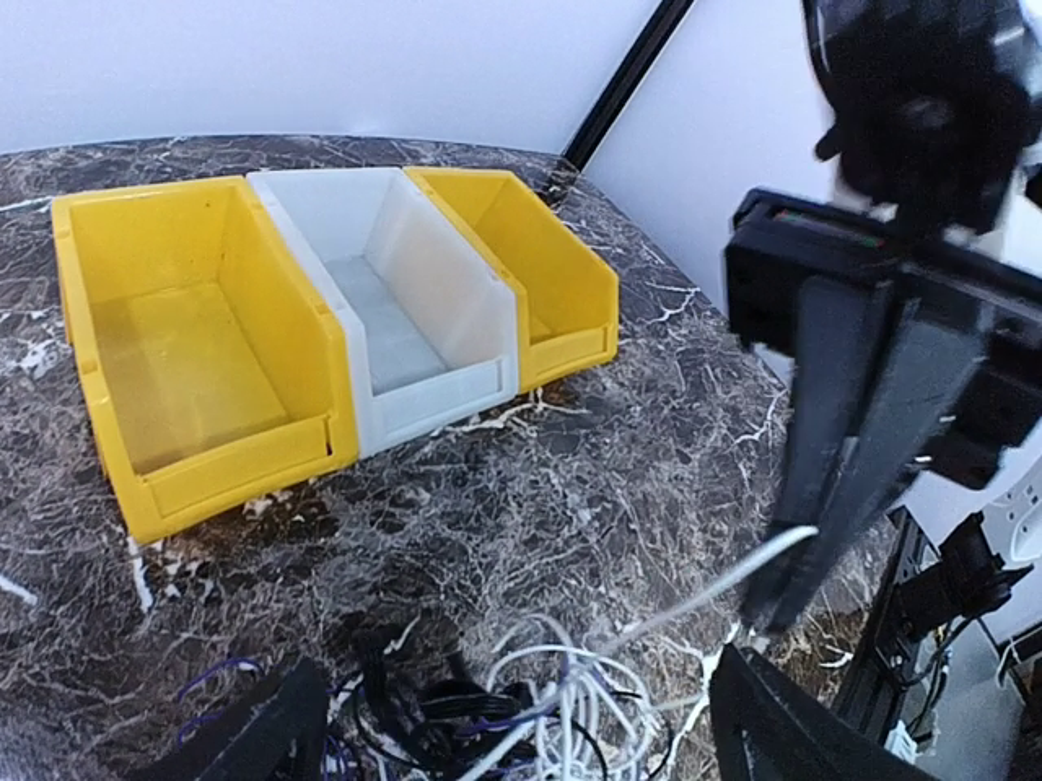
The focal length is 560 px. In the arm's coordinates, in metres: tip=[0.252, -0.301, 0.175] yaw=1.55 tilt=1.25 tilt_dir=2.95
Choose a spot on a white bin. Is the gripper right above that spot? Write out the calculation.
White bin: pixel (429, 316)
Spot straight below the gripper: (342, 764)
Gap right in the picture ≈ 0.005 m
Gap up in the picture ≈ 0.281 m
Picture right, in the arm's axes = (cos(yaw), sin(yaw)) = (cos(1.55), sin(1.55)) = (0.021, 1.000)
Picture up, in the arm's axes = (-sin(yaw), cos(yaw)) = (-1.000, 0.021)
Move = gap right * picture right + gap up * picture up = 0.005 * (0.021, 1.000) + 0.281 * (-1.000, 0.021) = (-0.281, 0.011) m
Target = tip + move = (0.252, -0.301) + (-0.281, 0.011) = (-0.029, -0.290) m
Distance to move = sqrt((-0.281)^2 + 0.011^2) = 0.281 m
Lined up (within 0.02 m)? 0.281 >= 0.02, so no
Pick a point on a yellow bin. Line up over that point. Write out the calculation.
Yellow bin: pixel (212, 353)
Spot straight below the gripper: (342, 764)
Gap right in the picture ≈ -0.119 m
Gap up in the picture ≈ 0.201 m
Picture right, in the arm's axes = (cos(yaw), sin(yaw)) = (cos(1.55), sin(1.55)) = (0.021, 1.000)
Picture up, in the arm's axes = (-sin(yaw), cos(yaw)) = (-1.000, 0.021)
Move = gap right * picture right + gap up * picture up = -0.119 * (0.021, 1.000) + 0.201 * (-1.000, 0.021) = (-0.203, -0.115) m
Target = tip + move = (0.252, -0.301) + (-0.203, -0.115) = (0.049, -0.416) m
Distance to move = sqrt((-0.203)^2 + (-0.115)^2) = 0.233 m
Lined up to begin with (within 0.02 m)? 0.233 >= 0.02, so no
